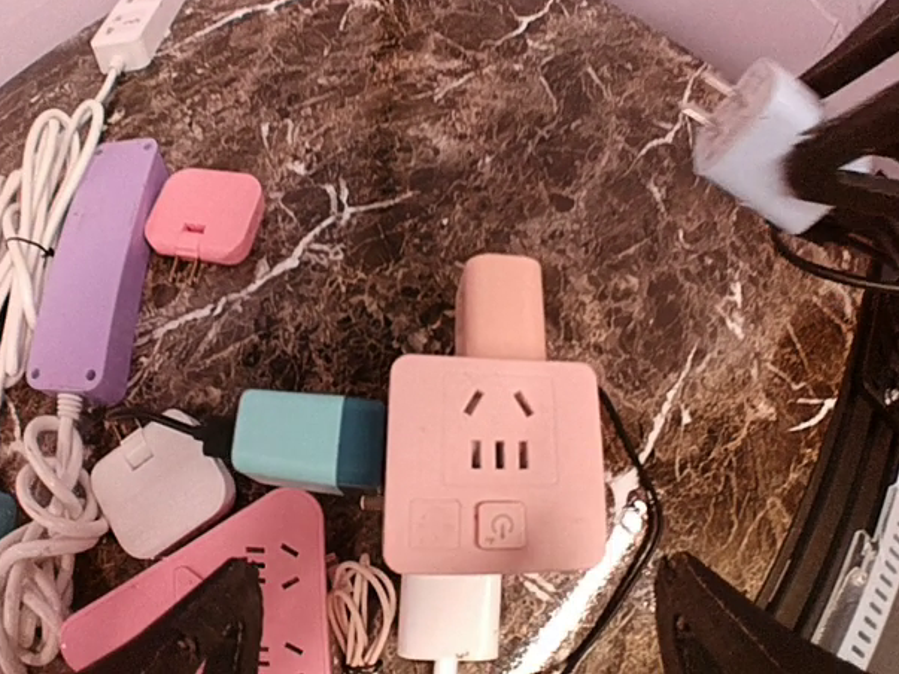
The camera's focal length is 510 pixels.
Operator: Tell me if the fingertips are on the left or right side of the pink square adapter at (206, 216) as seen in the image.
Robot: Right
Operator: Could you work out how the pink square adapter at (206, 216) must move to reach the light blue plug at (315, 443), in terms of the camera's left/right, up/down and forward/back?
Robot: Right 100 mm, down 93 mm, back 123 mm
